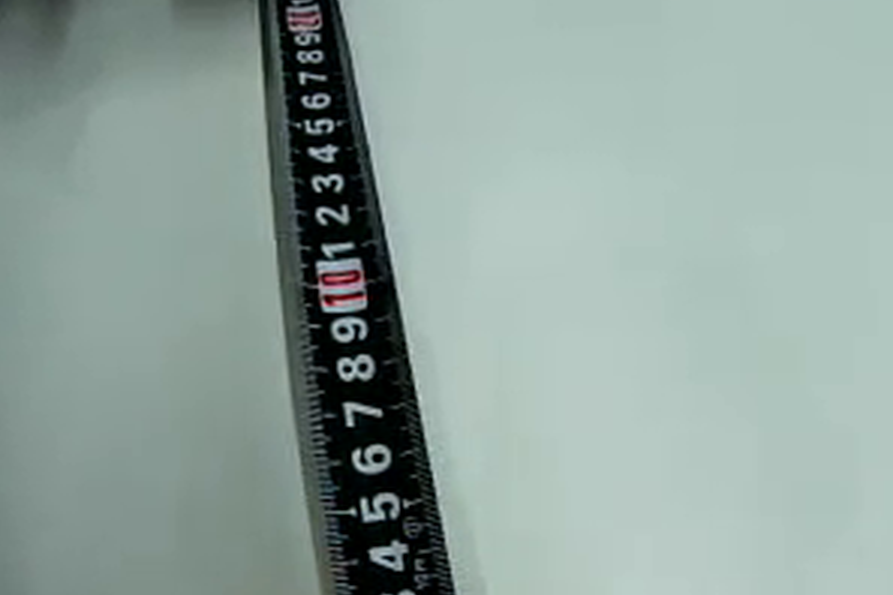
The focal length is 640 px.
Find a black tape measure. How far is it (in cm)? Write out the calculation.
Location: (371, 485)
Edge pixels: (299, 380), (406, 359)
Size in the image = √((406 - 299)² + (380 - 359)²) = 109 px
Actual size ≈ 2.2 cm
Distance = focal length · actual size / size in the image = 640 · 2.2 / 109 = 12.9 cm
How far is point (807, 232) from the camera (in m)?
0.162
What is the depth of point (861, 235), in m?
0.162
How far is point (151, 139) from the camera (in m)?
0.170
